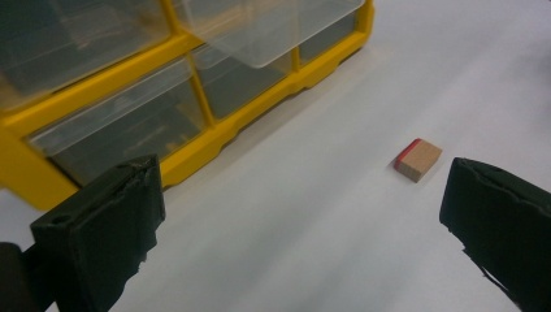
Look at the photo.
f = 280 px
the small wooden block located at (417,159) estimated length:
4 centimeters.
the small wooden block located at (417,159) - width:
3 centimeters.
the small wooden block located at (417,159) depth value:
24 centimeters.
